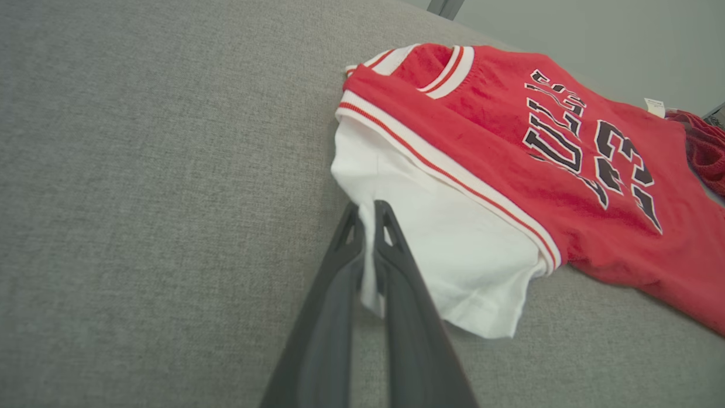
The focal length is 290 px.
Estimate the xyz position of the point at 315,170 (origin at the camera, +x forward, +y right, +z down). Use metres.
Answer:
(0.155, -0.026, -0.019)

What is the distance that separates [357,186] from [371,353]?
0.251 feet

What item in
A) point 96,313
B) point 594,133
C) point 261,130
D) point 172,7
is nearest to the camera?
point 96,313

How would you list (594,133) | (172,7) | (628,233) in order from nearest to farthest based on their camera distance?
(172,7), (628,233), (594,133)

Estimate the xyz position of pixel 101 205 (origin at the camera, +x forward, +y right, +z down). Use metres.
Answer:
(0.115, -0.110, 0.001)

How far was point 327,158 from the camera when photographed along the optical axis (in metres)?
0.163

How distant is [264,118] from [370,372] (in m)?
0.140

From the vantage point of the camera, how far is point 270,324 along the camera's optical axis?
119 millimetres

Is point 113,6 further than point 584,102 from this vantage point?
No

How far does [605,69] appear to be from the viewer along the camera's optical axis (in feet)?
2.657

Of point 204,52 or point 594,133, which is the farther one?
point 594,133

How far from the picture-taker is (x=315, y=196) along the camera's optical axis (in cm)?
14.9

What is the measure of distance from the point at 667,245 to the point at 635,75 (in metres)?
0.932

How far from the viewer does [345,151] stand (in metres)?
0.156

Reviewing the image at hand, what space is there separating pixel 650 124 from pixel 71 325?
54.5cm

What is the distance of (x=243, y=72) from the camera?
17.3cm

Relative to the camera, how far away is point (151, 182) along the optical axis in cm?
12.5

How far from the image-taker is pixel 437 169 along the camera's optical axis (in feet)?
0.547

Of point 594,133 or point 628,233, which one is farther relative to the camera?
point 594,133

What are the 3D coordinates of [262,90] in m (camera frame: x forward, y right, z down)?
(0.170, -0.061, -0.070)

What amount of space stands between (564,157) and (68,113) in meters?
0.320

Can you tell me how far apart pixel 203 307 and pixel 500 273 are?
138 millimetres

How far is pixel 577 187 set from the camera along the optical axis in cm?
20.1
